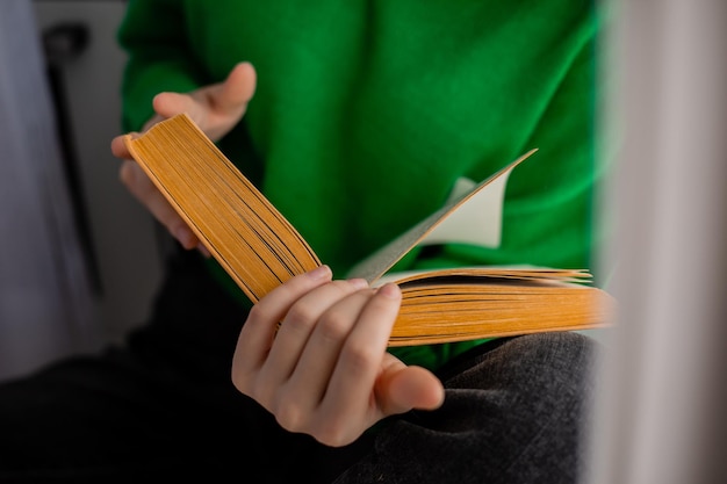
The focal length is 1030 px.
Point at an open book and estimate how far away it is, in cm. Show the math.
Pixel: (289, 253)
Opposite edges: (126, 142), (606, 323)
Apparent size = sqrt((606 - 126)**2 + (323 - 142)**2) = 513 px
Actual size ~ 22.0 cm
Distance = focal length * actual size / apparent size = 1030 * 22.0 / 513 = 44.2 cm
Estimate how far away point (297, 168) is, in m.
0.578
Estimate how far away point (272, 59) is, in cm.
56.4
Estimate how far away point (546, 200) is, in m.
0.568
